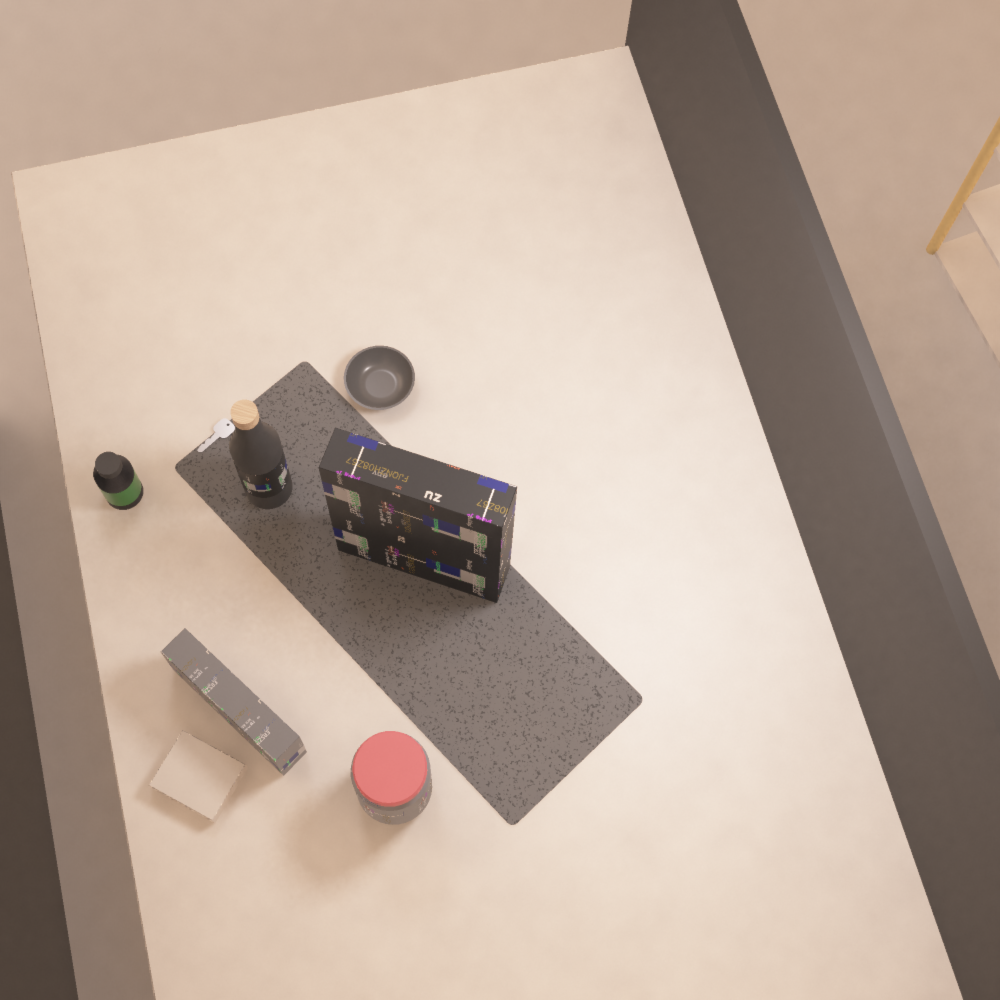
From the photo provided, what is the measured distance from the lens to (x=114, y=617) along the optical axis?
184.4 cm

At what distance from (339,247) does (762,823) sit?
3.032 feet

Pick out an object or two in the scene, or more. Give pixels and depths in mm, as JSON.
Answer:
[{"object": "key", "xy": [219, 433], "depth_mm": 1928}, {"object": "jar", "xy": [392, 777], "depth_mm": 1659}]

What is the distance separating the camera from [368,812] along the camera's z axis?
173.4 centimetres

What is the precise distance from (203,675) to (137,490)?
0.278 m

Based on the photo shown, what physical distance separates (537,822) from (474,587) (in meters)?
0.287

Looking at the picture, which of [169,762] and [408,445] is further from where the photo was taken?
[408,445]

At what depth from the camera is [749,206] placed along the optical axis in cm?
179.5

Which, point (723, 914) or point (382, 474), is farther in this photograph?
point (723, 914)

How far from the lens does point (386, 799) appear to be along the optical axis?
5.415 ft

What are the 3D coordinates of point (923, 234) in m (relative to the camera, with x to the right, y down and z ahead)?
(0.800, -0.501, 2.864)

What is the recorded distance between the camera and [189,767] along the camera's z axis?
1.758 metres

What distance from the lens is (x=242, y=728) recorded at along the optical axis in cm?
171.1

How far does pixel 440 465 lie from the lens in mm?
1626

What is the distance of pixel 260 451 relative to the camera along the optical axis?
175.0cm

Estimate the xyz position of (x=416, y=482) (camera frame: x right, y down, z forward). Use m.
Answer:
(-0.089, -0.019, 1.619)

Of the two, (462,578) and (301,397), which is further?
(301,397)

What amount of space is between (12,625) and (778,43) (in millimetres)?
1829
